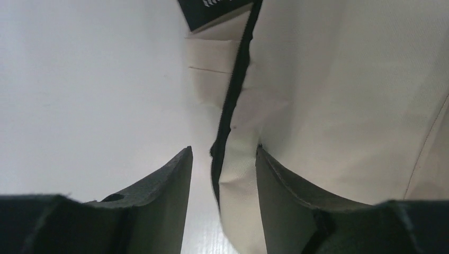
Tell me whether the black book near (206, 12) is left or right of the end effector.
It's left for the black book near (206, 12).
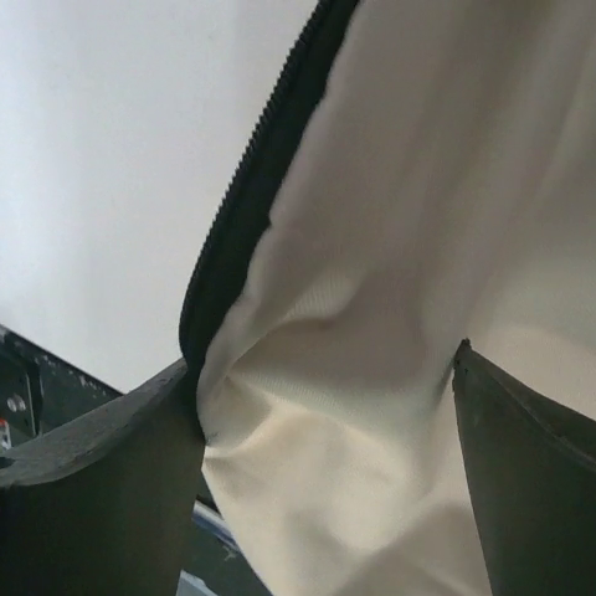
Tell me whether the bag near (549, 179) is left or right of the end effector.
It's right for the bag near (549, 179).
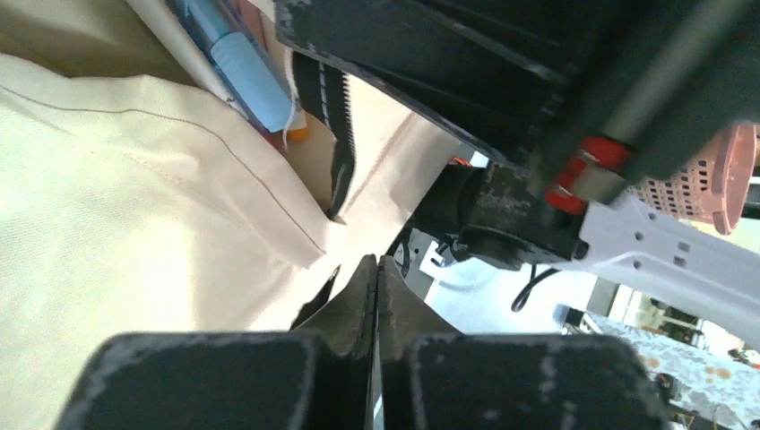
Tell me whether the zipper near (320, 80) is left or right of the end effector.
It's left for the zipper near (320, 80).
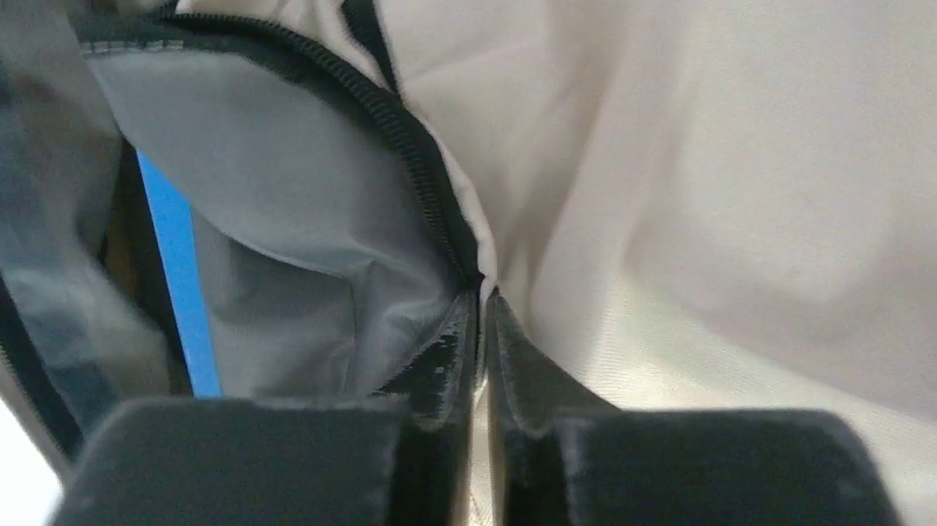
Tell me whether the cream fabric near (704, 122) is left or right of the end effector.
It's right for the cream fabric near (704, 122).
